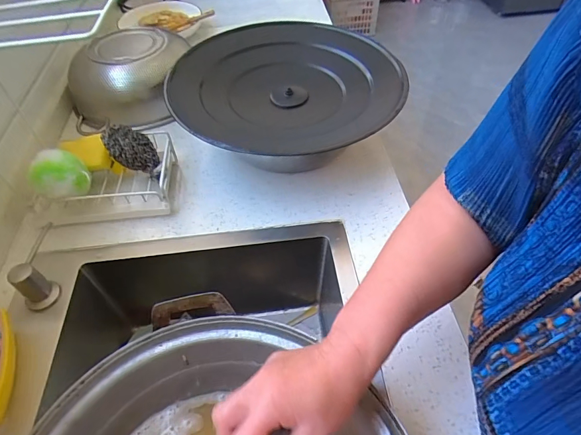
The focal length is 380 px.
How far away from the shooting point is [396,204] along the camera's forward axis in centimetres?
56.2

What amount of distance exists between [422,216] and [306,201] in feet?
0.823

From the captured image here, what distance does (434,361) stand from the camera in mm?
417

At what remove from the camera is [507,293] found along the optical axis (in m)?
0.267

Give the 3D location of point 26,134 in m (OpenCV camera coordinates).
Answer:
(-0.378, -0.119, 0.541)

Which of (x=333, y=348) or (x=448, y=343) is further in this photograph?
(x=448, y=343)

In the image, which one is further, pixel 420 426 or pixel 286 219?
pixel 286 219

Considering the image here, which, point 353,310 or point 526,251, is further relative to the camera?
point 353,310

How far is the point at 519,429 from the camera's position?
0.826ft

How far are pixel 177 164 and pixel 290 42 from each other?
30.5 cm

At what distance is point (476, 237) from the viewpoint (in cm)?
32.8

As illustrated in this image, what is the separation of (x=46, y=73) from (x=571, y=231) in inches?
32.98

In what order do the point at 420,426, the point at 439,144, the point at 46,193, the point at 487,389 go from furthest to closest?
the point at 439,144 → the point at 46,193 → the point at 420,426 → the point at 487,389

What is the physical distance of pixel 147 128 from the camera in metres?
0.716

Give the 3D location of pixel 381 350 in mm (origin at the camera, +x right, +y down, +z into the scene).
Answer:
(72, 106, 300)

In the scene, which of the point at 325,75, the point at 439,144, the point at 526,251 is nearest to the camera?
the point at 526,251

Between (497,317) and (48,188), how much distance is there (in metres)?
0.533

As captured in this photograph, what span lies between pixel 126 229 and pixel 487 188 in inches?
18.82

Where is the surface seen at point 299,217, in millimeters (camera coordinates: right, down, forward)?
(13, 0, 559)

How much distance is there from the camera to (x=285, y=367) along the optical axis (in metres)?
0.299

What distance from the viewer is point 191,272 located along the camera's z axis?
0.629 m

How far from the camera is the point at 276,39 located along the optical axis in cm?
69.3

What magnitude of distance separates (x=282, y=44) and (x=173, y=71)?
0.223 meters
